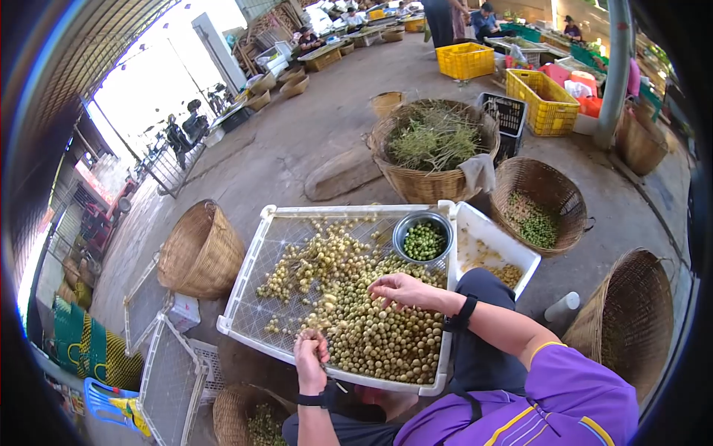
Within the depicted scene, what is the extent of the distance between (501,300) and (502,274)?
491 mm

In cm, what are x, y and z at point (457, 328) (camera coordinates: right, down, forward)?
(19.0, 20.3, 37.1)

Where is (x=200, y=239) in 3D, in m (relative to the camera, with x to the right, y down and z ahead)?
(-1.139, 0.135, 1.373)

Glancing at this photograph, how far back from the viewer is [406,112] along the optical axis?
1.06 metres

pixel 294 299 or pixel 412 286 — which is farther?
pixel 294 299

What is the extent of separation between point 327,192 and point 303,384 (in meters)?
1.20

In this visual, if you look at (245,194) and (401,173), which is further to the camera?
(245,194)

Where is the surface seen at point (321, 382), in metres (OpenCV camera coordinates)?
(-0.063, 0.285, 0.328)

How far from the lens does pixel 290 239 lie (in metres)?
0.90

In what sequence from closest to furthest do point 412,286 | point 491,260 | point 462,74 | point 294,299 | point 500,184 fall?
point 412,286 < point 294,299 < point 491,260 < point 500,184 < point 462,74

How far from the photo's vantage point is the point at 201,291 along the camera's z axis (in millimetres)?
989

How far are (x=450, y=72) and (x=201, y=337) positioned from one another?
3.06 m

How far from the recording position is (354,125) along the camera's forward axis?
1948mm

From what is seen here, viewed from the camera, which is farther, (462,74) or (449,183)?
(462,74)

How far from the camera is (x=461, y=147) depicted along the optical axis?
75.1 centimetres

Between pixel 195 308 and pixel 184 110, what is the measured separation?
554.5 cm

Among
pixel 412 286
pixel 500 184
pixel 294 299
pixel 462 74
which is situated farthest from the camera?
pixel 462 74

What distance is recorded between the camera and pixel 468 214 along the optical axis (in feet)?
3.01

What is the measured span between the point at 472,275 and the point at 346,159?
49.86 inches

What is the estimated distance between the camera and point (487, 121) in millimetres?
855

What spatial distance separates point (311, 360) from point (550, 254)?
899 mm

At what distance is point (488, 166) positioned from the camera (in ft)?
2.29

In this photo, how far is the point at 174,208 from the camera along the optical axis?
2.53 metres
